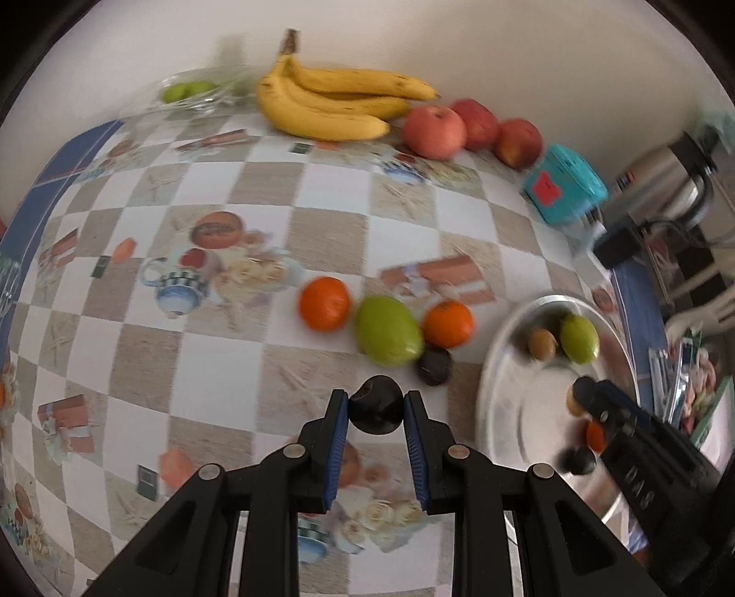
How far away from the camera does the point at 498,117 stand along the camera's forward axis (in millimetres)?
328

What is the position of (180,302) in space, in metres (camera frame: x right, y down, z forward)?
(-0.147, -0.016, 0.181)

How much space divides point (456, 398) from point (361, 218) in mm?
167

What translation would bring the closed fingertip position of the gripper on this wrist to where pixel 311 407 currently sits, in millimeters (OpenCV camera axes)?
(-39, 20, 46)

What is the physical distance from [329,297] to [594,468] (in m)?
0.27

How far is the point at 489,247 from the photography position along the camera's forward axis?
25.1 centimetres

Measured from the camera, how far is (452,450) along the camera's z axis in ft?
0.25

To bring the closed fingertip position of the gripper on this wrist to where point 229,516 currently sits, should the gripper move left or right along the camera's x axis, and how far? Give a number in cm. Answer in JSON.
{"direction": "left", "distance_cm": 4.0}

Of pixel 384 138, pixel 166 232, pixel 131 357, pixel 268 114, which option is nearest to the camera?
pixel 131 357

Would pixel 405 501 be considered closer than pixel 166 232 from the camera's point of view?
Yes

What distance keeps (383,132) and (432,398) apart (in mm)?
275

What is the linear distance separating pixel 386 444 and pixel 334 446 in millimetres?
105

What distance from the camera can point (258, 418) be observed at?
16.7 centimetres

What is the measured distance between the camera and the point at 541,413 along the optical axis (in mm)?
205

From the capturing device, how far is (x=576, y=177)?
0.22m

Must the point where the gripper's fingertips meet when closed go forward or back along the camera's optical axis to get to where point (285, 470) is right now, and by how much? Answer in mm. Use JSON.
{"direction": "back", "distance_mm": 64}

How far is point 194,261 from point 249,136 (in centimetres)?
18.0

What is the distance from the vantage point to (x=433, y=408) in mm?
191

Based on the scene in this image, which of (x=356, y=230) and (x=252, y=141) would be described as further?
(x=252, y=141)

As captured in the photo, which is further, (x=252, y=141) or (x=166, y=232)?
(x=252, y=141)

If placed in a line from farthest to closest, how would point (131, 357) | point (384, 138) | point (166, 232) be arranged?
point (384, 138) → point (166, 232) → point (131, 357)

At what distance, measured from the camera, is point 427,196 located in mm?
259

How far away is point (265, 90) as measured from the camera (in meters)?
0.22

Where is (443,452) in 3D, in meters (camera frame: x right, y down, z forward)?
(0.022, 0.039, 0.078)

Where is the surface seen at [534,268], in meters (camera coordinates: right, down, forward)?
(0.169, -0.057, 0.257)

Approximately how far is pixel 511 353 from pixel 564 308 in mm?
74

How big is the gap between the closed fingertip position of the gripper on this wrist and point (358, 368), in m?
0.06
